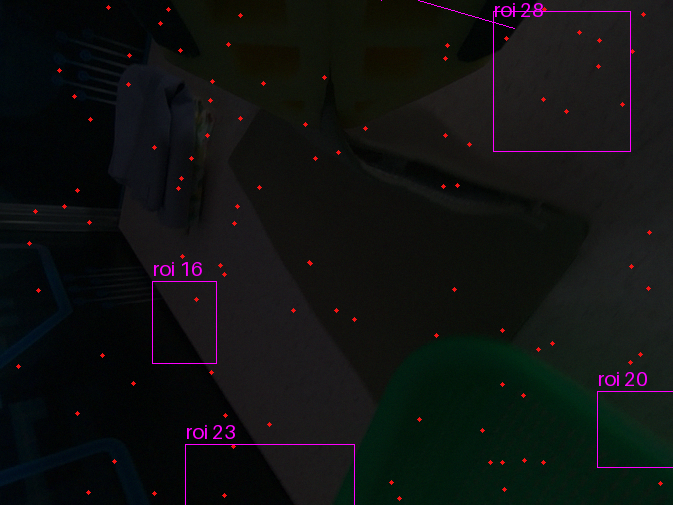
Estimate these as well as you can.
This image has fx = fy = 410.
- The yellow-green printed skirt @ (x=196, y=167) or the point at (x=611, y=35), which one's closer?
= point at (x=611, y=35)
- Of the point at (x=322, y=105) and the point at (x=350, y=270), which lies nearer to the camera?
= point at (x=322, y=105)
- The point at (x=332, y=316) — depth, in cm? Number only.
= 43.1
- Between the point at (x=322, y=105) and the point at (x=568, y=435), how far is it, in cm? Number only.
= 28.8
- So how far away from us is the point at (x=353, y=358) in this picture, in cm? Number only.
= 41.1
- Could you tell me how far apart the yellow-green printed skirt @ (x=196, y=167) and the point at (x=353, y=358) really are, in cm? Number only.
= 36.4
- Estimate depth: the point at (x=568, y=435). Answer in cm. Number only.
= 26.9
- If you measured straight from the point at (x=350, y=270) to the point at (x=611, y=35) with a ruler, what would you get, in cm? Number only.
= 27.0
